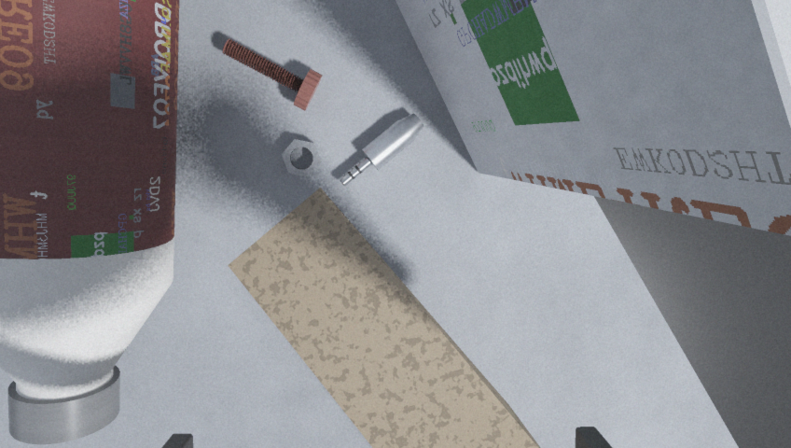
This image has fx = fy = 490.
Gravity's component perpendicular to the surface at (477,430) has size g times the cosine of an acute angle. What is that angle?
19°
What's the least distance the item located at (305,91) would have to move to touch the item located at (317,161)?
1.1 centimeters
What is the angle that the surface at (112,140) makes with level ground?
47°
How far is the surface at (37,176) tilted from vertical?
73°
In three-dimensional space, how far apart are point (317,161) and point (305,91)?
2.6 centimeters
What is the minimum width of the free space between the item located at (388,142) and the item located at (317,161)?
0.9 centimeters
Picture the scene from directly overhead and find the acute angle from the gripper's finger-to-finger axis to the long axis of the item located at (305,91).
28°
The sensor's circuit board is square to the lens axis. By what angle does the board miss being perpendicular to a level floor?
76°
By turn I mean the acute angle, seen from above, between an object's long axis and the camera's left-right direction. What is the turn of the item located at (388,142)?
39°
